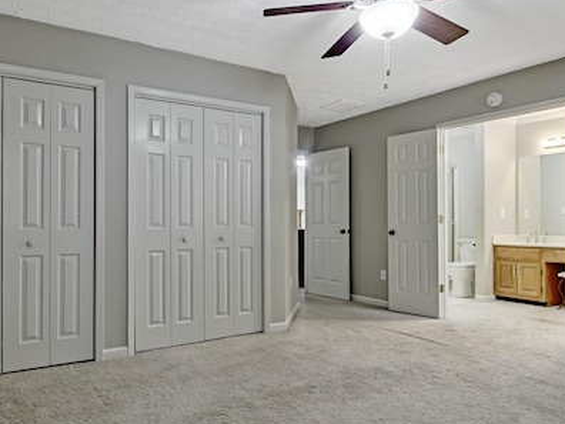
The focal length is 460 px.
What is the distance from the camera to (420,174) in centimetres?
540

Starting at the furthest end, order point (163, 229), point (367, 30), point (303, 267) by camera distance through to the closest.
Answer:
1. point (303, 267)
2. point (163, 229)
3. point (367, 30)

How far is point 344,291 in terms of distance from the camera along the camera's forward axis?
6302mm

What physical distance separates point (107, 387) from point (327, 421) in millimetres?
1415

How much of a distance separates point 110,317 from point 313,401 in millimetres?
1698

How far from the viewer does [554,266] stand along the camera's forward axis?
6.15 m

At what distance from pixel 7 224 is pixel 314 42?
8.86ft

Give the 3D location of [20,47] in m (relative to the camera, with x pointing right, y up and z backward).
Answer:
(-1.87, 1.17, -3.09)

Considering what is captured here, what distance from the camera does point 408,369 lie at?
136 inches

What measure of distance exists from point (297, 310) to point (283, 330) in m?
0.98

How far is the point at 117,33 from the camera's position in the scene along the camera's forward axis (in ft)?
11.2

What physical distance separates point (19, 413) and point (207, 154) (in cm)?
243

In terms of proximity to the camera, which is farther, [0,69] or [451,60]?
[451,60]

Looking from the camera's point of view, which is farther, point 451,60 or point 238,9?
point 451,60

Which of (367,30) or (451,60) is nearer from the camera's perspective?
(367,30)

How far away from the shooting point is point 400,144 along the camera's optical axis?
18.4 feet

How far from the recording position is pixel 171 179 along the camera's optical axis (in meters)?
3.82

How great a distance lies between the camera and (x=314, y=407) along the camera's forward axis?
8.78ft

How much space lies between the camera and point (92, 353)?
3.38m

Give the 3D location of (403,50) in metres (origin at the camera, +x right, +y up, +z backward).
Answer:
(1.00, 1.36, -3.97)

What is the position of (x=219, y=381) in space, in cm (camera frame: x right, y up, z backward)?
(-44, -114, -306)

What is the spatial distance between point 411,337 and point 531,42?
2.69m

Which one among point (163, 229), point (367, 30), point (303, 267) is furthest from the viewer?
point (303, 267)
